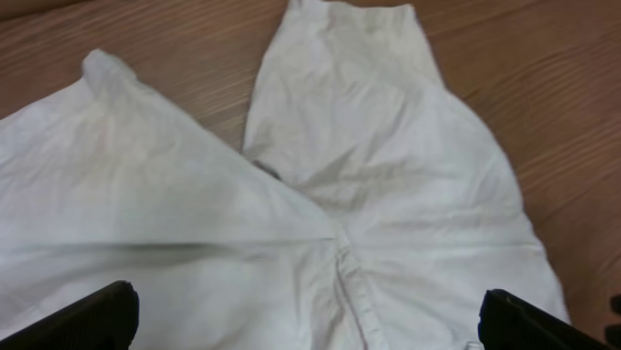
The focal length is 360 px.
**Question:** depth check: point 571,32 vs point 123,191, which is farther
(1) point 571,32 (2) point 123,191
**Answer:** 1

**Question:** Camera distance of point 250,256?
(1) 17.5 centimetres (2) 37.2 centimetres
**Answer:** 2

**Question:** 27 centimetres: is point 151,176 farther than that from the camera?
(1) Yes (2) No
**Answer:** 1

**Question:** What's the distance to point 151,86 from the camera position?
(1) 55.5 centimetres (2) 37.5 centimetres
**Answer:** 2

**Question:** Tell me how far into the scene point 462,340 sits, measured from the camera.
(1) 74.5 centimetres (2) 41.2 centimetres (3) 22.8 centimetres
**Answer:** 2

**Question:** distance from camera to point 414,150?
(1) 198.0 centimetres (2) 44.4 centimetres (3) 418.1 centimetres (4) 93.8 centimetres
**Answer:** 2

